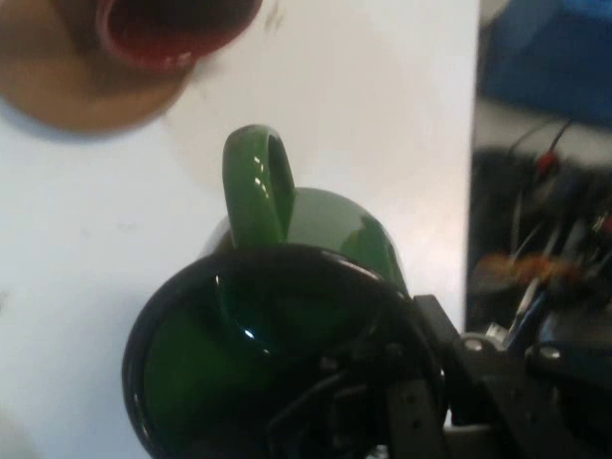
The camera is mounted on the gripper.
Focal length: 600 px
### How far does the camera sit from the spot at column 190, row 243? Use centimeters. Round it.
39 cm.

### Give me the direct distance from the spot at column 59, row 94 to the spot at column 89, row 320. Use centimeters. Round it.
15 cm.

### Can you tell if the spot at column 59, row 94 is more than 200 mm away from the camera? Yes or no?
Yes.

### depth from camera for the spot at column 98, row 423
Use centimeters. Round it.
36 cm.

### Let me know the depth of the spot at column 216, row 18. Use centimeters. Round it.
38 cm.

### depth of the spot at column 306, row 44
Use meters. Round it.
0.43 m.

